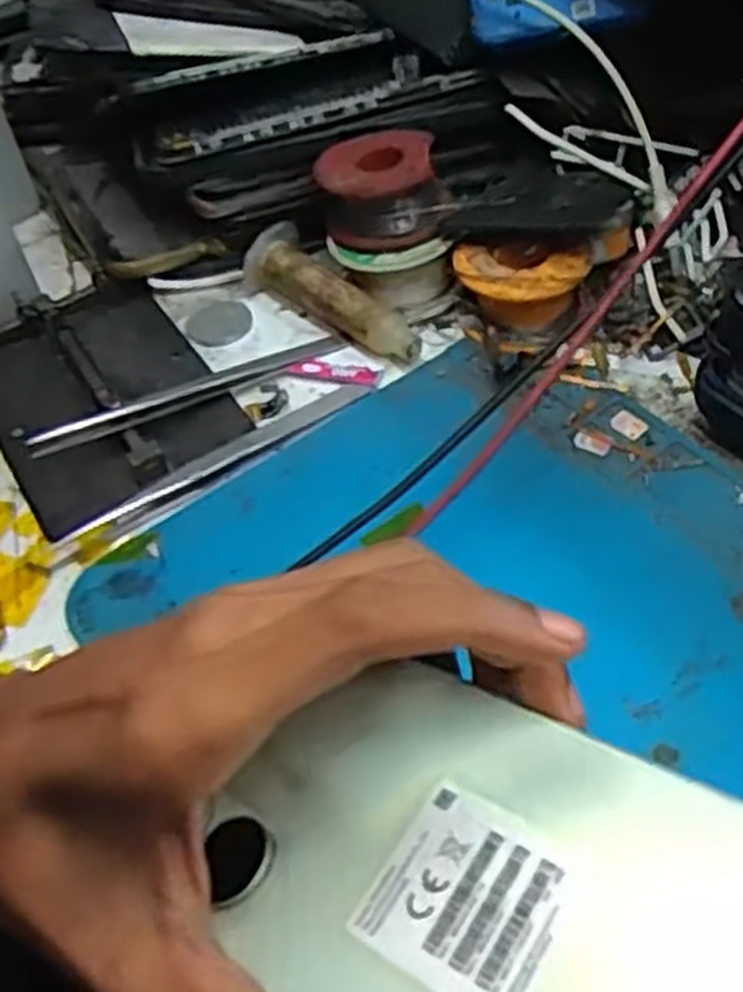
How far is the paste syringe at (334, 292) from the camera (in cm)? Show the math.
Endpoints: (255, 239), (407, 365)
Physical span ≈ 7.9 cm
Span in pixels = √((407 - 255)² + (365 - 239)²) = 197 px
Focal length ≈ 970 px
Depth = focal length · physical span / span in pixels = 970 · 7.9 / 197 = 38.9 cm
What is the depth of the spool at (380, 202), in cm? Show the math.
Endpoints: (380, 131), (379, 275)
Physical span ≈ 5.7 cm
Span in pixels = √((380 - 379)² + (275 - 131)²) = 144 px
Depth = focal length · physical span / span in pixels = 970 · 5.7 / 144 = 38.4 cm
